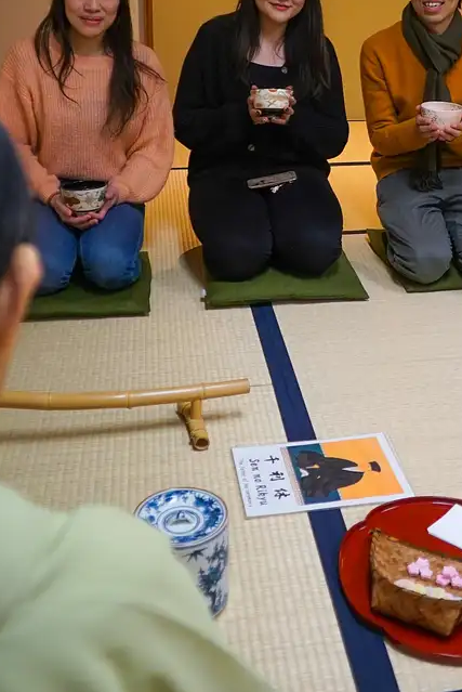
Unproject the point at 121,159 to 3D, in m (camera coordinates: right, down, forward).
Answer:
(-0.33, -0.56, 2.83)

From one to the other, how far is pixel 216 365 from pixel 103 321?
42cm

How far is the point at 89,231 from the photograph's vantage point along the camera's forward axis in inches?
108

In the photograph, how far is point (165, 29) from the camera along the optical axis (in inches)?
194

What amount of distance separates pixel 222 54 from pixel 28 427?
133 centimetres

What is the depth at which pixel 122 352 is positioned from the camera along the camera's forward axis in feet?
7.86

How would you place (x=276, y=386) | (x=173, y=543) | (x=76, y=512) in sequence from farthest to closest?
(x=276, y=386) → (x=173, y=543) → (x=76, y=512)

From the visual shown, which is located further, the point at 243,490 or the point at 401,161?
the point at 401,161

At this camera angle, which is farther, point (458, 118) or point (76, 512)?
point (458, 118)

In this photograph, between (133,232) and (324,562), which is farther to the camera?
(133,232)

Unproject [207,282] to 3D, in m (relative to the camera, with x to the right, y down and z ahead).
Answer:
(-0.07, -0.19, 2.81)

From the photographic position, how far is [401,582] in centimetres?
151

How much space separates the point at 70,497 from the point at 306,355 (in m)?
0.79

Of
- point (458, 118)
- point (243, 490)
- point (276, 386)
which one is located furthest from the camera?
point (458, 118)

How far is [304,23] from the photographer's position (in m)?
2.74

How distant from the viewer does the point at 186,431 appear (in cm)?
203

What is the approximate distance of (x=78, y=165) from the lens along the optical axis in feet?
9.18

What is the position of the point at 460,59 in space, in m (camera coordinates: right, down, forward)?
(0.72, -0.90, 2.88)

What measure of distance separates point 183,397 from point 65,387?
0.36 m

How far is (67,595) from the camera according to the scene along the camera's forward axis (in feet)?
1.83

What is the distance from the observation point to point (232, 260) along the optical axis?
8.92ft

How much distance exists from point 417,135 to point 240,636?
177cm

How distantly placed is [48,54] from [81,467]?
4.41 feet
